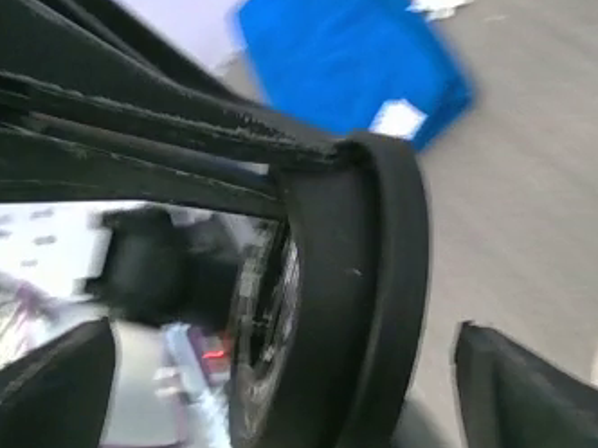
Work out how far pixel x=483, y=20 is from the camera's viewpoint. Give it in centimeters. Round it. 50
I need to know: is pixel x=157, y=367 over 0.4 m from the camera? Yes.
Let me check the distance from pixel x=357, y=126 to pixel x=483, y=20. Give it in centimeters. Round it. 12
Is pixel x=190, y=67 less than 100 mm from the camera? No.
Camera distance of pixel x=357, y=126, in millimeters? 540
